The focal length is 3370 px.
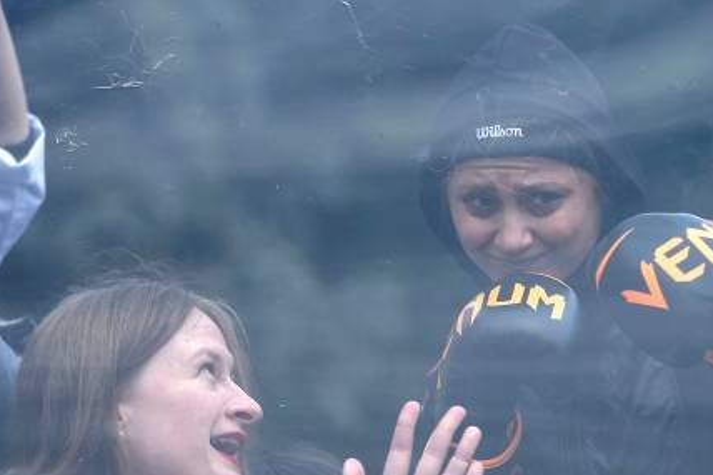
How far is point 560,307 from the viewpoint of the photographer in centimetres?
454

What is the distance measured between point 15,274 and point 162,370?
49 cm

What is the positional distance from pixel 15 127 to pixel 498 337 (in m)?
0.97

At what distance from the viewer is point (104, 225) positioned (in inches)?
201

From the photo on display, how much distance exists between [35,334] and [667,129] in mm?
954

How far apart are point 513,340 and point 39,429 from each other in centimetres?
70

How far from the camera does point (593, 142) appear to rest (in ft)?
15.7

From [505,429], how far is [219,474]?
0.41m

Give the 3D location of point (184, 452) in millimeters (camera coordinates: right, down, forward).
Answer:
(-240, 299, 4692)

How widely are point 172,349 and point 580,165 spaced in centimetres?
63

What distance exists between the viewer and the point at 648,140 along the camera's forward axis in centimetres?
484

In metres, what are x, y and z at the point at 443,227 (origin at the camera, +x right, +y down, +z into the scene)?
(0.13, -0.01, 4.89)

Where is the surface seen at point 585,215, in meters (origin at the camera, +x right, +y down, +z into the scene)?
(0.32, -0.03, 4.74)

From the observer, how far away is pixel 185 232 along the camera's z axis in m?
5.06

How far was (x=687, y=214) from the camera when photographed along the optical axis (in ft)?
15.1

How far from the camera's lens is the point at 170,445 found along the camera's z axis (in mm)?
4685

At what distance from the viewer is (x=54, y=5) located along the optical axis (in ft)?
17.0

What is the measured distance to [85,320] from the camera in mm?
4800
